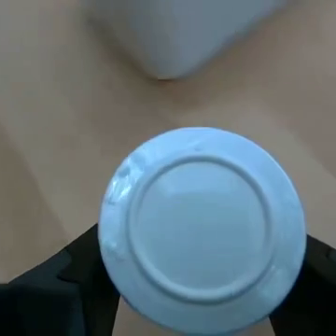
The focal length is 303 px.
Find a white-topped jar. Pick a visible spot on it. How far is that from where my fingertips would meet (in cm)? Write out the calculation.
Where the fingertips would meet: pixel (188, 221), depth ≈ 10.9 cm
White-topped jar: pixel (202, 229), depth ≈ 6.7 cm
Forward = object depth - fingertip depth = 6.7 - 10.9 = -4.2 cm
Right of the fingertips ≈ -0.1 cm
Down from the fingertips ≈ -0.5 cm
Total distance = sqrt(forward^2 + right^2 + down^2) = sqrt((-4.2)^2 + (-0.1)^2 + (-0.5)^2) = 4.2 cm
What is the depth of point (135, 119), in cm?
20.0
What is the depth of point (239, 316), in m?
0.064
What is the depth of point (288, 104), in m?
0.182
